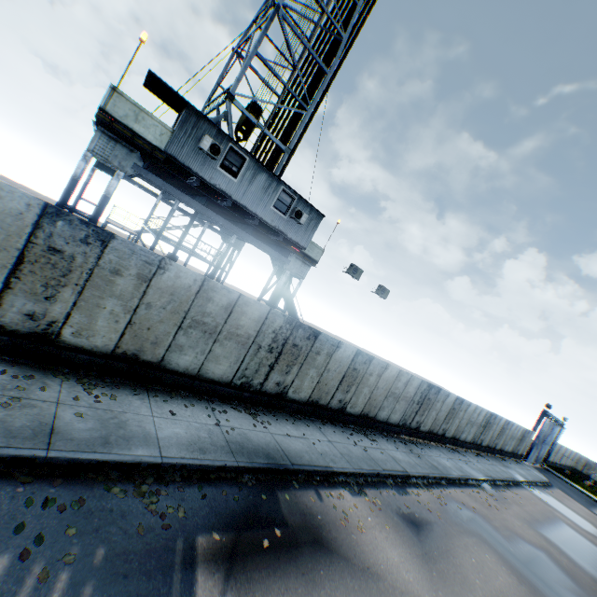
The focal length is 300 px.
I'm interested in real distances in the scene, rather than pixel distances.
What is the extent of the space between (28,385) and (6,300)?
187cm

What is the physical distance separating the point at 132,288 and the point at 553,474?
5165 centimetres

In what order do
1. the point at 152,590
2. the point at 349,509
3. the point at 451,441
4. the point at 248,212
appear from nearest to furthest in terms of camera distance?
the point at 152,590
the point at 349,509
the point at 248,212
the point at 451,441

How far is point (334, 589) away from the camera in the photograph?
18.2 ft

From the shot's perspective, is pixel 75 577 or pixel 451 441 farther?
pixel 451 441

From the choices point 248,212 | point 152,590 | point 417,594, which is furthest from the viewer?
point 248,212

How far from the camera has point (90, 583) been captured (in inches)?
149

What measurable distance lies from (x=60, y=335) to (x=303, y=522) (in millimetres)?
7103

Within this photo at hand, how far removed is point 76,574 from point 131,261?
579cm

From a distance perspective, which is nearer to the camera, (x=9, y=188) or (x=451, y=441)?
(x=9, y=188)

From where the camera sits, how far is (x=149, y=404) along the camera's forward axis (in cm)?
760

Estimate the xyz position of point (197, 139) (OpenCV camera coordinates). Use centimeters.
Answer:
(-353, -554, 1041)

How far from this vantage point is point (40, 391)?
20.0 ft

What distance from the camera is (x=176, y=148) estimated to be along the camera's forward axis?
33.4ft

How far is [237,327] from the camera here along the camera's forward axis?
9422 millimetres

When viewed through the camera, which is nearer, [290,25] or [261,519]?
[261,519]

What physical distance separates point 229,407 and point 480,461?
2126cm

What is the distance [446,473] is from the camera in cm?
1482

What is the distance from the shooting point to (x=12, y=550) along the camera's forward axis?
12.1 ft

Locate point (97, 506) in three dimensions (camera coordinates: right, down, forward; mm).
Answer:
(-3191, 3295, 4738)

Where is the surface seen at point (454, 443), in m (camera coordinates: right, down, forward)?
(11.25, 10.44, 21.48)

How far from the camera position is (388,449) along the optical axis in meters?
13.8

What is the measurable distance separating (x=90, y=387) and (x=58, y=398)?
81cm
